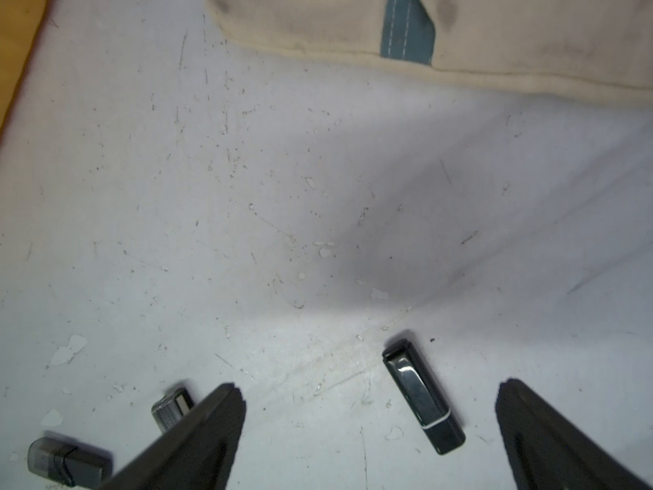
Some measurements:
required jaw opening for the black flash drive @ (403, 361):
16 millimeters
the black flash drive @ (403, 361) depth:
139 millimeters
